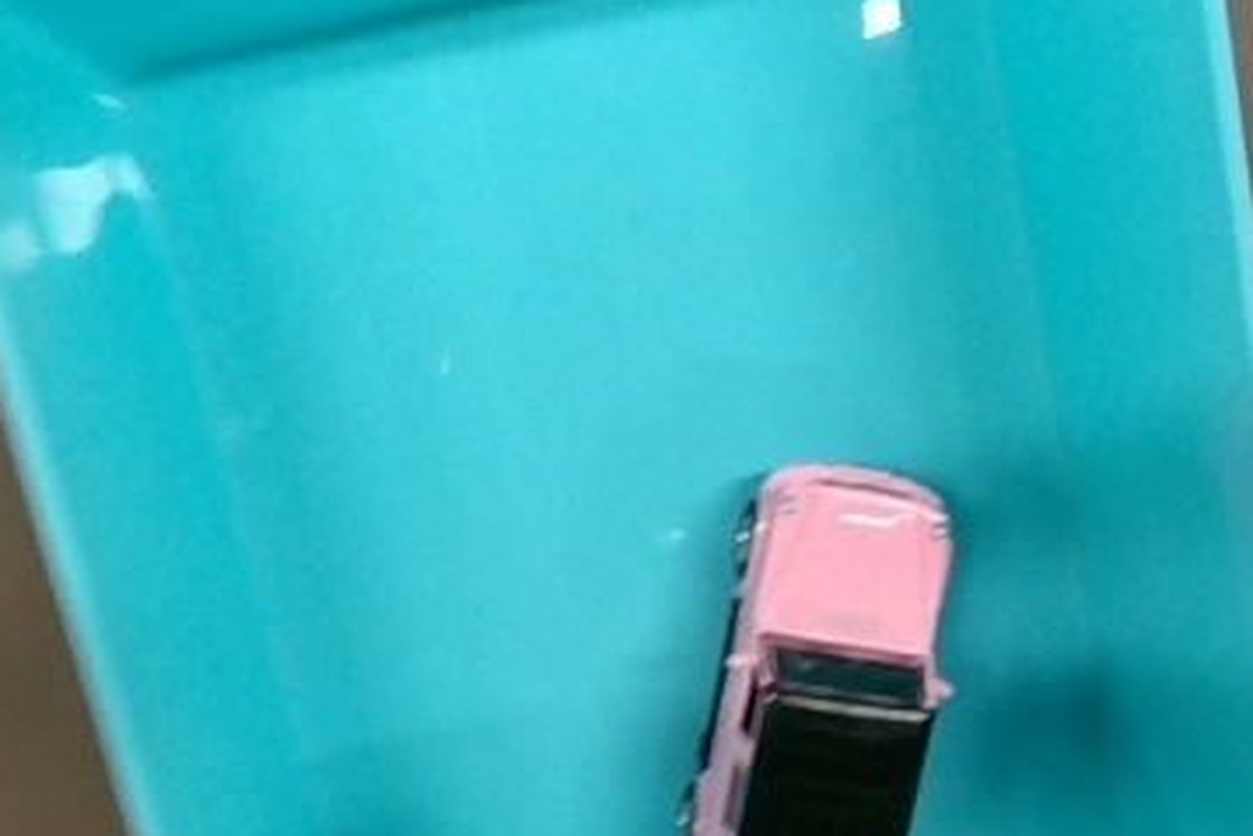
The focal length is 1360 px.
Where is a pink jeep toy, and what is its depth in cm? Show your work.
Position in the image: (813, 750)
Edges: (720, 697), (926, 738)
Size in the image = √((926 - 720)² + (738 - 697)²) = 210 px
True size ≈ 5.2 cm
Depth = focal length · true size / size in the image = 1360 · 5.2 / 210 = 33.7 cm
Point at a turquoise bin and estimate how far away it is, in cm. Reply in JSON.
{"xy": [477, 187], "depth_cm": 34.2}
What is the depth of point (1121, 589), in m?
0.34
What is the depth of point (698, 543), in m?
0.36
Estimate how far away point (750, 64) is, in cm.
34.1
